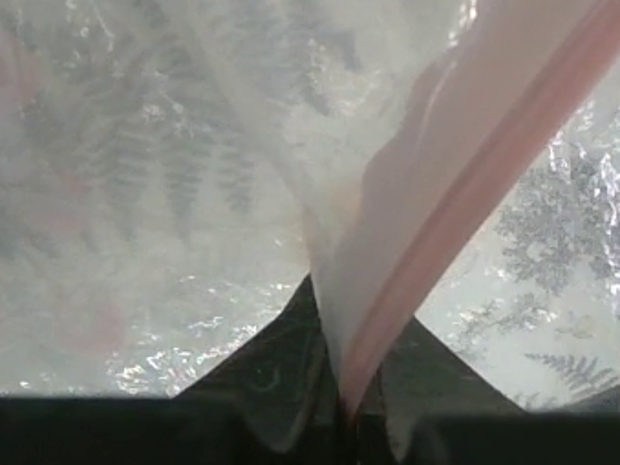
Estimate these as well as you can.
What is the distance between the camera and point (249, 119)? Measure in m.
About 0.266 meters
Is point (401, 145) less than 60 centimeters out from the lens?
Yes
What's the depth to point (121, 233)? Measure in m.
About 0.274 meters
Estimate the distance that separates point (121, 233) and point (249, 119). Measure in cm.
About 5.9 centimeters
